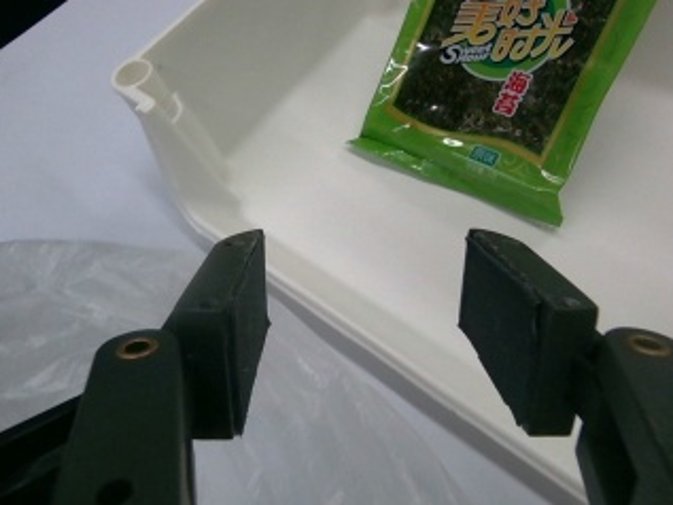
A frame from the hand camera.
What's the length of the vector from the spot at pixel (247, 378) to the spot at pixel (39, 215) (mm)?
266 mm
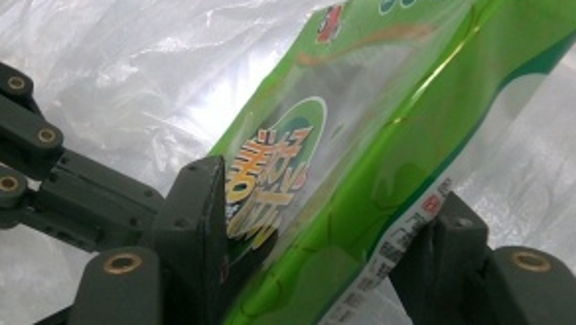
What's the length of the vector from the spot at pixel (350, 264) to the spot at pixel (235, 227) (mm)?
33 mm
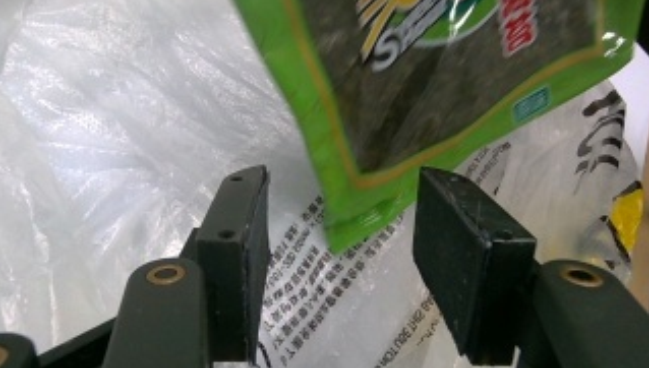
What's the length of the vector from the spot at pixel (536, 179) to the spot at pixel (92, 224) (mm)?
188 mm
